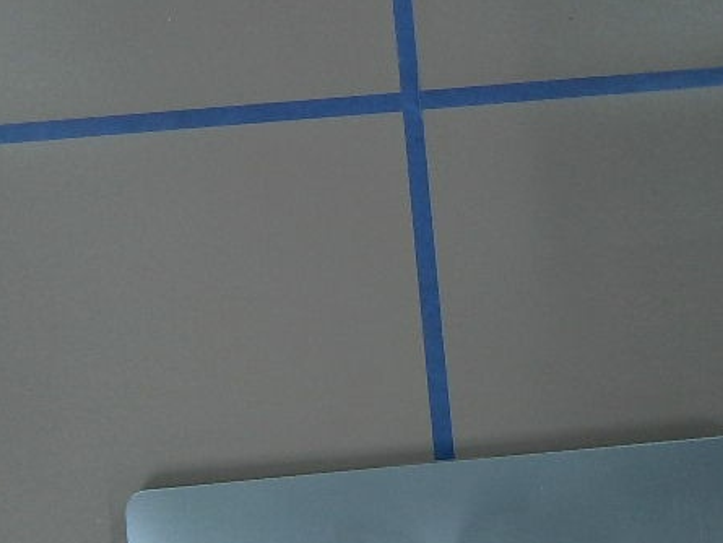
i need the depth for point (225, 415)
0.370 metres

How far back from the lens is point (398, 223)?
0.386 metres

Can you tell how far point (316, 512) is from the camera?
0.359 metres

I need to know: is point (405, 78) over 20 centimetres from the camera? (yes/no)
Yes

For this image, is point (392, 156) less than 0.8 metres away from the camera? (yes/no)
Yes

